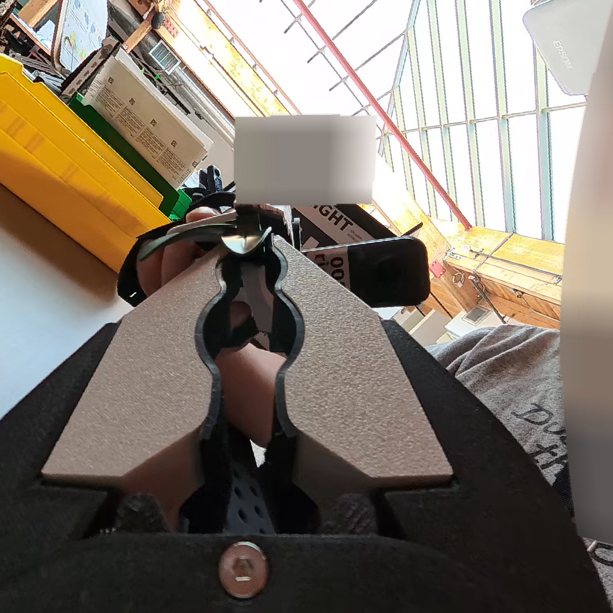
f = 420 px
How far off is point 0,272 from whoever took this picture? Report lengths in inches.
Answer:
11.9 inches
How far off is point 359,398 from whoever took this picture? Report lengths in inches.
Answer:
3.1 inches
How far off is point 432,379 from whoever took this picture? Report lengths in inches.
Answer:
3.4 inches
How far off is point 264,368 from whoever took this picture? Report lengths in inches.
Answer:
15.8 inches
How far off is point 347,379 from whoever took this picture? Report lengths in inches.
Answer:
3.3 inches
